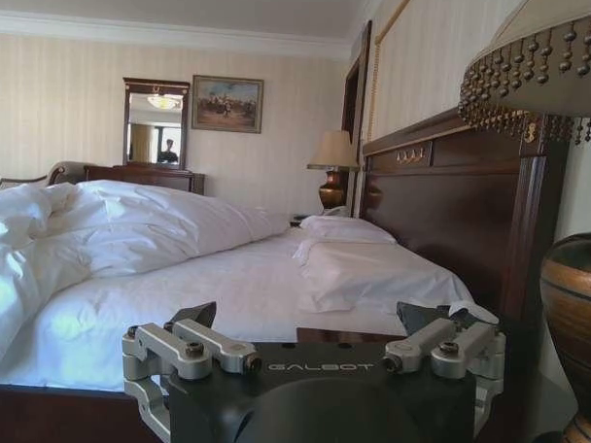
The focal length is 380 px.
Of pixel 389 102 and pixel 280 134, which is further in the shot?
pixel 280 134

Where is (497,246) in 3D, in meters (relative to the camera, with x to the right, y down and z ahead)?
(0.515, 0.064, 0.978)

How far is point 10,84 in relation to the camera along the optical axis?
4.186 m

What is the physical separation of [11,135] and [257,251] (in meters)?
4.149

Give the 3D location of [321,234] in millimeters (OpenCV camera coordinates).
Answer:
(123, 64, 1859)

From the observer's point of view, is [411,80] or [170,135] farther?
[170,135]

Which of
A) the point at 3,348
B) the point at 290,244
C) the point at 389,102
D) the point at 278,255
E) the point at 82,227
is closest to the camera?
the point at 3,348

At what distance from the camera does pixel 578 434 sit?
41.3 cm

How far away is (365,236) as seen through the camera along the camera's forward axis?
182.2cm

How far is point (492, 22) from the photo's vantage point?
46.40 inches

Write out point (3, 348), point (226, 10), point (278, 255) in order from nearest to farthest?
point (3, 348) → point (278, 255) → point (226, 10)

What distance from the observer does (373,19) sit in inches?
120.14

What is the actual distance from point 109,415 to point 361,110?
289.2cm

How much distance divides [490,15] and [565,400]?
1.107m

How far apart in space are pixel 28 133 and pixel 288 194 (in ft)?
9.982

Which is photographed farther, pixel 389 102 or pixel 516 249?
pixel 389 102

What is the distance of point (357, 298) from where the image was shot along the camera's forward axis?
0.964m

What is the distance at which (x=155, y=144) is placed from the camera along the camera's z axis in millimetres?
4277

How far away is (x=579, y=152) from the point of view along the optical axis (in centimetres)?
76.5

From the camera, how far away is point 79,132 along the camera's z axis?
4.268 meters

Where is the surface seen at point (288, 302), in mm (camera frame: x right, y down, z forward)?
(-20, 216, 1014)

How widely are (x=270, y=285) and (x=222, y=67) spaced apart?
368.2cm

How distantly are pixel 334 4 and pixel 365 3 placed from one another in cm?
27.8
